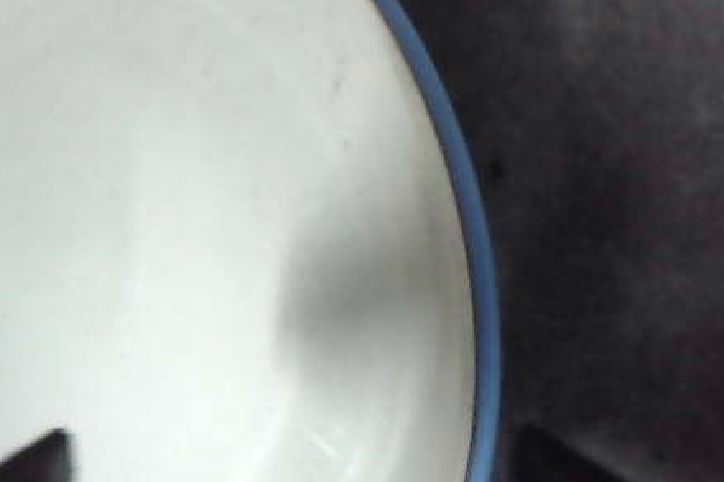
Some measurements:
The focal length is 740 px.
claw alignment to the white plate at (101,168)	Left by 1.8 in, up by 1.2 in.
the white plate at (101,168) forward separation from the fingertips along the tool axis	2.7 in.
